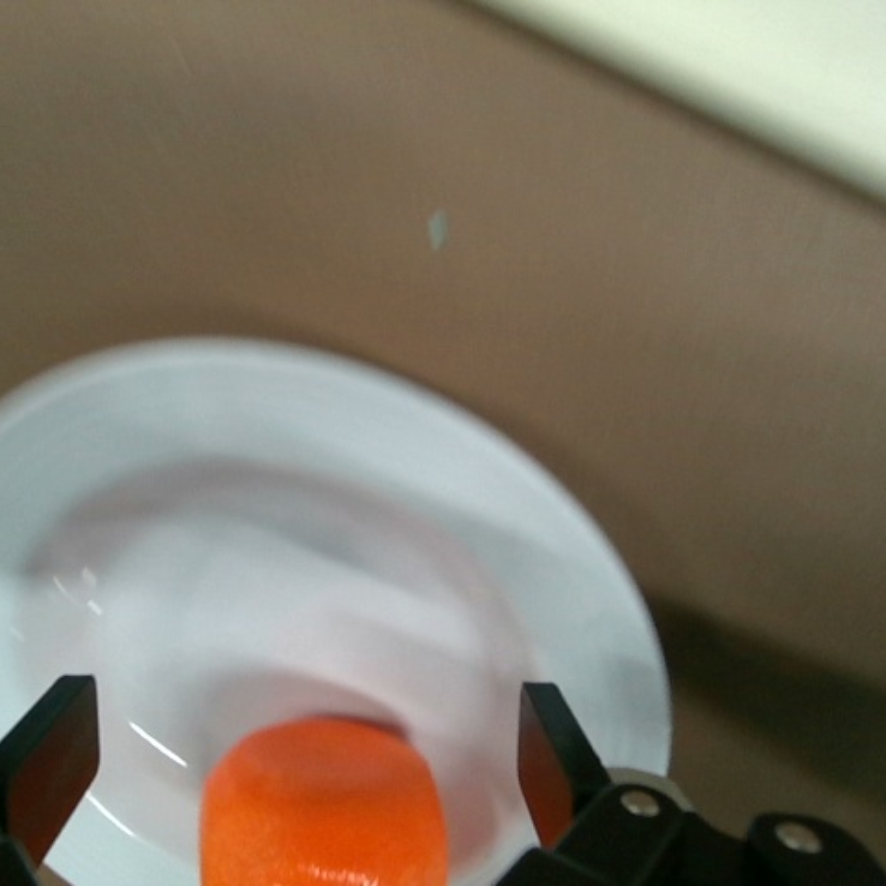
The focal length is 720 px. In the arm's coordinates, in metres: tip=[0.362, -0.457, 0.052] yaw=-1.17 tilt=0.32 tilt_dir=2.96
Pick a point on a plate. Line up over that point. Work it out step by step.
Plate: pixel (257, 534)
Going straight down, the gripper lands at: (350, 601)
Offset right in the image ≈ -0.027 m
Offset up in the image ≈ 0.021 m
Image right, in the arm's axes = (cos(yaw), sin(yaw)) = (cos(-1.17), sin(-1.17)) = (0.390, -0.921)
Image up, in the arm's axes = (-sin(yaw), cos(yaw)) = (0.921, 0.390)
Move = offset right × image right + offset up × image up = -0.027 × (0.390, -0.921) + 0.021 × (0.921, 0.390) = (0.009, 0.033) m
New position = tip + move = (0.362, -0.457) + (0.009, 0.033) = (0.371, -0.424) m
Distance to move = √(0.009² + 0.033²) = 0.034 m
Lined up before the move (within 0.02 m)? 0.034 ≥ 0.02, so no
